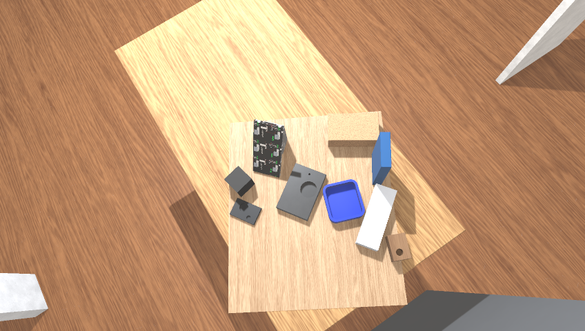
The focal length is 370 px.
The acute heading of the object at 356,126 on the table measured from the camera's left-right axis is 1°.
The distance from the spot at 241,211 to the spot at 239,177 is 9 cm.
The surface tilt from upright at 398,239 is 90°.
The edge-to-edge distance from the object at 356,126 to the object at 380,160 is 2 cm.
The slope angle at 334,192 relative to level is 0°.
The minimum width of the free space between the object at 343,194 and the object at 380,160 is 4 cm.
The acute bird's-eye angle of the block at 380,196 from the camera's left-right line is 68°.
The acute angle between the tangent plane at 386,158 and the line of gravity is 90°.
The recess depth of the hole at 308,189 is 1 cm.
